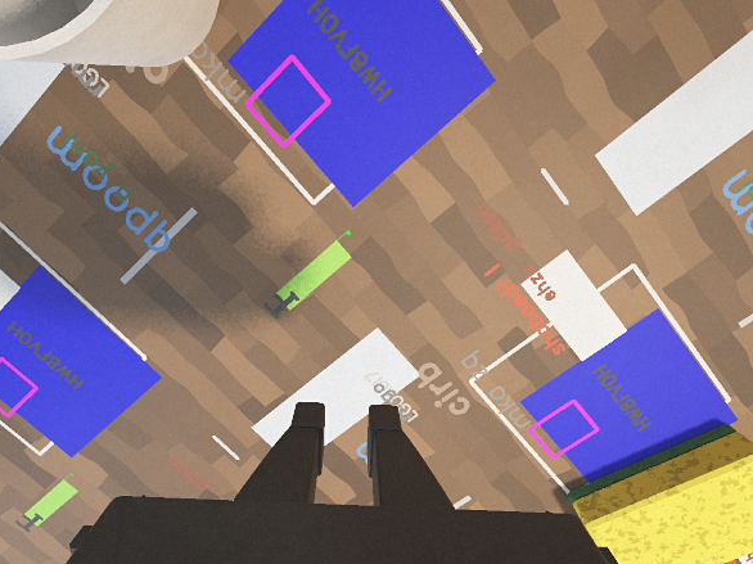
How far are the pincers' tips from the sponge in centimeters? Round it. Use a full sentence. Measured at the fingertips, my distance to the sponge is 19 cm.
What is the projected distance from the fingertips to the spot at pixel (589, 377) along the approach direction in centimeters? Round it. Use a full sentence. The forward distance from the fingertips along the gripper's pointing direction to the spot at pixel (589, 377) is 8 cm.
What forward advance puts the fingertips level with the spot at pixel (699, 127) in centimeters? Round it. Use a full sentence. The remaining forward travel before the fingers are even with the spot at pixel (699, 127) is 8 cm.
